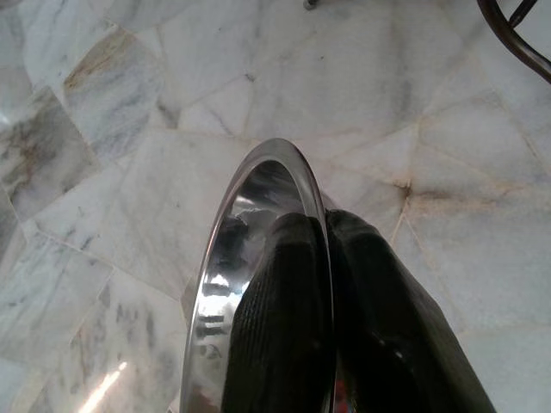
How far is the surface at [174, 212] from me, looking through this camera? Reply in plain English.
The surface at [174, 212] lies at roughly 852mm from the camera.
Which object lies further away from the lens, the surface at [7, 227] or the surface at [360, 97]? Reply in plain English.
Comparing the surface at [360, 97] and the surface at [7, 227], the more distant object is the surface at [7, 227].
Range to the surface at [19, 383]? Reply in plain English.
The surface at [19, 383] appears at a camera distance of 906mm.
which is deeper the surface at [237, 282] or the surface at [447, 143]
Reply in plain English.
Checking the surface at [237, 282] against the surface at [447, 143], the farther from the camera turns out to be the surface at [447, 143].
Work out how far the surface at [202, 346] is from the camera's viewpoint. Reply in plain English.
From where the picture was taken, the surface at [202, 346] is about 215mm away.
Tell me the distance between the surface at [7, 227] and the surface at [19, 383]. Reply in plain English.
The surface at [19, 383] lies at a distance from the surface at [7, 227] of about 448mm.
